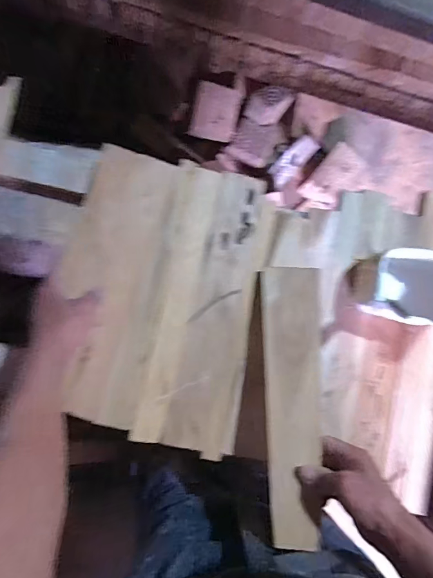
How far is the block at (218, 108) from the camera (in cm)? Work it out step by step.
Edge pixels: (221, 85), (209, 140)
Physical size ≈ 17.8 cm
Size in pixels = sqrt((221 - 209)^2 + (140 - 85)^2) = 56 px
Focal length ≈ 370 px
Depth = focal length * physical size / size in pixels = 370 * 17.8 / 56 = 117.6 cm
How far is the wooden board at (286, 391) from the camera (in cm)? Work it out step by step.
Edge pixels: (289, 267), (298, 550)
Physical size ≈ 38.0 cm
Size in pixels = sqrt((298 - 289)^2 + (550 - 267)^2) = 283 px
Depth = focal length * physical size / size in pixels = 370 * 38.0 / 283 = 49.7 cm
